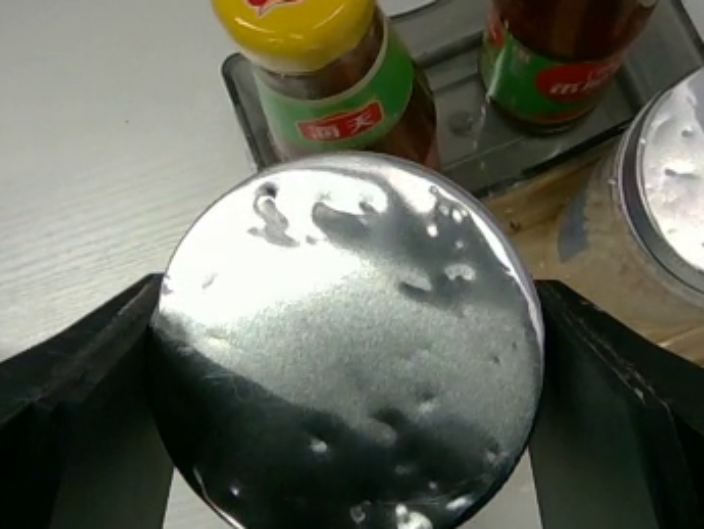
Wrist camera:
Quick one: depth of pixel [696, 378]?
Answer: 0.09 m
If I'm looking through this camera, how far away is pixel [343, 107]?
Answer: 0.19 m
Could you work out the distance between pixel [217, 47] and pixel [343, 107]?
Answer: 0.19 m
